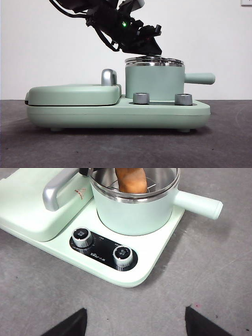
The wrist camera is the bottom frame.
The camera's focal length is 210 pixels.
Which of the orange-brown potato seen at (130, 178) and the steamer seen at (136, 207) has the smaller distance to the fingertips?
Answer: the steamer
